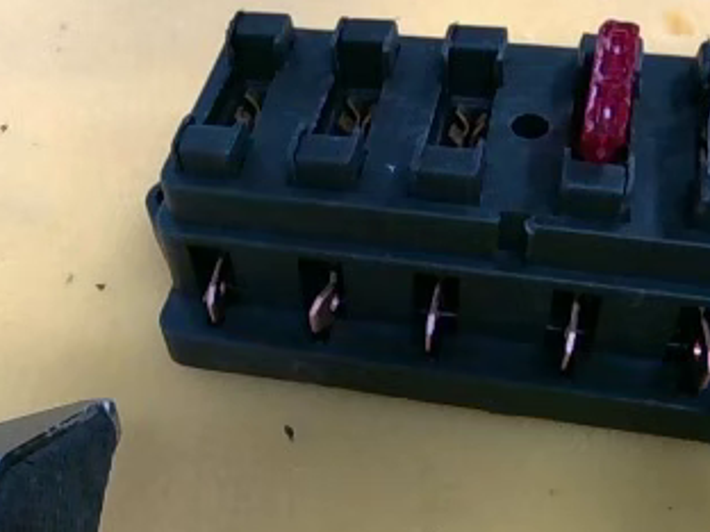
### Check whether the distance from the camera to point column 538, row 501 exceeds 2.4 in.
Yes

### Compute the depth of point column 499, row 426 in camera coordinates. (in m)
0.122

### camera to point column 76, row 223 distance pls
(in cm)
14.9

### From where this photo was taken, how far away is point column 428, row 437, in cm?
12.1

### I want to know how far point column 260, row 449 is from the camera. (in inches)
4.8

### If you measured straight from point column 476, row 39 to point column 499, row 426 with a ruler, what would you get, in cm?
5.2

